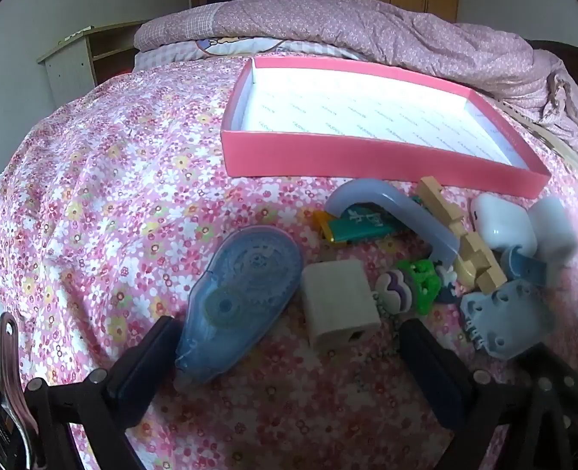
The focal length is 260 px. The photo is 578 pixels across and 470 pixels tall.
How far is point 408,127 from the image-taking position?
214 mm

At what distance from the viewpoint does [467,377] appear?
0.194 feet

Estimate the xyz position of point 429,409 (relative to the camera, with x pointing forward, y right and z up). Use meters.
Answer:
(0.084, 0.062, -0.075)

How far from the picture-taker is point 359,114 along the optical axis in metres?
0.219

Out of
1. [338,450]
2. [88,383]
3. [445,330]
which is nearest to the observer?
[88,383]

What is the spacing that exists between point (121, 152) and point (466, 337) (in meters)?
0.268

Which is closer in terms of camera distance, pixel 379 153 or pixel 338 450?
pixel 338 450

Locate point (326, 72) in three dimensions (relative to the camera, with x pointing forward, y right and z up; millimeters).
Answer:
(246, 40, 177)

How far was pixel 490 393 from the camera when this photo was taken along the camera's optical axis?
0.161 ft

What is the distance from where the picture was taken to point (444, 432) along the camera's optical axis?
76 mm

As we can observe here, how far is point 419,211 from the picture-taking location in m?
0.120

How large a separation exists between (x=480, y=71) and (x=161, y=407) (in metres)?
0.880

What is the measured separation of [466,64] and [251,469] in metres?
0.876

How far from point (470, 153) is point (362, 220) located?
169mm

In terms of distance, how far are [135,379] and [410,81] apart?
0.347 metres

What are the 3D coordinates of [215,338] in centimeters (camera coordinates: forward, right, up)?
(9.8, -3.0, -4.2)

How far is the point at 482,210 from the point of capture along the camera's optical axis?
137mm

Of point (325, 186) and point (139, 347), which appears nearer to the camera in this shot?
point (139, 347)

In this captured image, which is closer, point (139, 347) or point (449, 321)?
point (139, 347)

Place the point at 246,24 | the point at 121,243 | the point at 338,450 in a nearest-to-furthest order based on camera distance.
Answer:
the point at 338,450
the point at 121,243
the point at 246,24

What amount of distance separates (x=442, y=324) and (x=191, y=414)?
123 millimetres

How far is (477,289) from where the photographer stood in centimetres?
11.8

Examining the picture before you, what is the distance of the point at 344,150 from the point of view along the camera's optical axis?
0.146 meters
